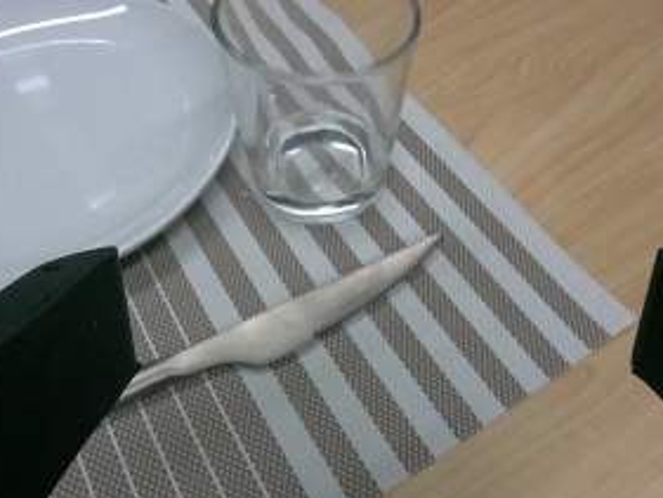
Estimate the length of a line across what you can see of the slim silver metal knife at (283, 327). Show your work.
Actual size ≈ 1.9 cm
Opposite edges: (275, 308), (294, 351)
Apparent size = sqrt((294 - 275)^2 + (351 - 308)^2) = 47 px
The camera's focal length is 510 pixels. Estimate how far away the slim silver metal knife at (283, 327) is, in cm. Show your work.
Distance = focal length * actual size / apparent size = 510 * 1.9 / 47 = 20.6 cm
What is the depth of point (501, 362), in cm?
20.4
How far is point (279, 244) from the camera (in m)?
0.230
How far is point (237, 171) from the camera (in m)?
0.251
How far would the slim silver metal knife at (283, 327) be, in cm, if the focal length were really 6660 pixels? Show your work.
Distance = focal length * actual size / apparent size = 6660 * 1.9 / 47 = 269.2 cm
